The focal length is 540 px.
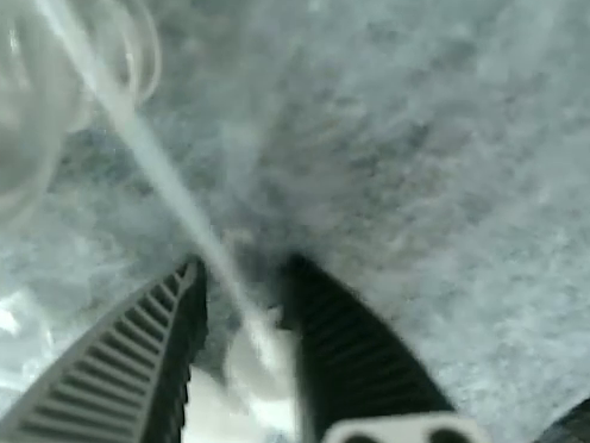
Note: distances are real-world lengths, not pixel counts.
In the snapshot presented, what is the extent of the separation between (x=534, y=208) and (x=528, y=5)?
4.6 centimetres

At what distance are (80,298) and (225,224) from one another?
39 millimetres

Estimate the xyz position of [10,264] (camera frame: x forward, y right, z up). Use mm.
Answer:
(111, -60, -9)

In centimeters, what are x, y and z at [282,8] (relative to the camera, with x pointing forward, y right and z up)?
(8.6, -0.2, 3.4)

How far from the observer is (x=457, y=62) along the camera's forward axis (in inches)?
3.75

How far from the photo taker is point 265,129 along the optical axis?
100mm

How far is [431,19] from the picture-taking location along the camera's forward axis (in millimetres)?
90

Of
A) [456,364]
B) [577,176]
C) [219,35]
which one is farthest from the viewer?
[456,364]

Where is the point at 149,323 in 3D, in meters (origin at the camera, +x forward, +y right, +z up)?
(0.103, -0.028, -0.020)

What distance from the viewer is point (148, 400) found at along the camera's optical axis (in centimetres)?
8.7

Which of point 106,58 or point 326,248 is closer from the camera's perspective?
point 106,58

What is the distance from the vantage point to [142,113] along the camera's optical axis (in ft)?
0.310

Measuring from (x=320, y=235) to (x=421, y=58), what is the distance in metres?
0.043

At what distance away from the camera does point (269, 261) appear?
12.1cm

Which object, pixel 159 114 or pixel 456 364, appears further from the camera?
pixel 456 364

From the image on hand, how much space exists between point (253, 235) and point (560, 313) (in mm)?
86

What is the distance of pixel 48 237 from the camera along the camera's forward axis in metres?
0.110

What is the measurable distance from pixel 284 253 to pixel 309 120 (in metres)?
0.033

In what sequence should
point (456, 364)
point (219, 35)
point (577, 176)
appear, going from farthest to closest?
point (456, 364) → point (577, 176) → point (219, 35)

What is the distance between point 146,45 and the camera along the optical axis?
8.7 centimetres

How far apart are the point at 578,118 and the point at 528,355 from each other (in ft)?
0.251

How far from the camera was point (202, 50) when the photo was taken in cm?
8.8
